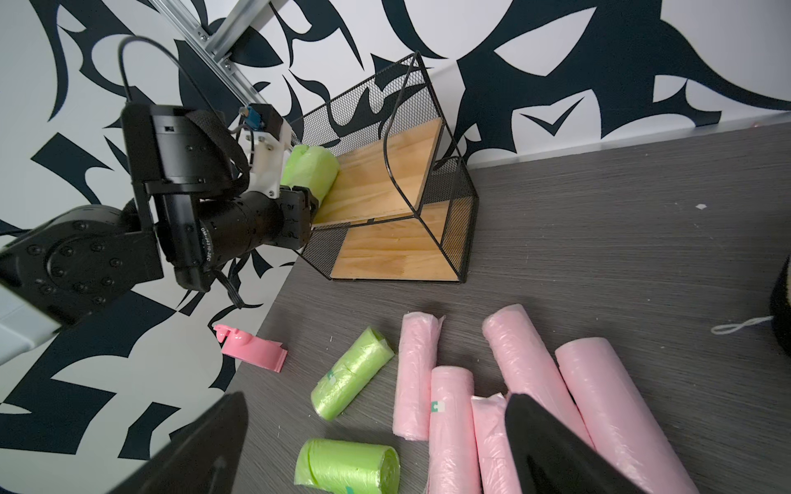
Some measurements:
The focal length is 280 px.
With respect to the lime-green roll at pixel (x=369, y=354), where is the labelled pink roll at pixel (x=630, y=441) in depth from the camera: closer or farther?
Answer: closer
The labelled pink roll at pixel (x=630, y=441) stays where it is. Does the lime-green roll at pixel (x=369, y=354) need to be moved left or right to reach it?
Answer: right
Does the lime-green roll at pixel (x=369, y=354) measure narrower than 21 mm?
Answer: no
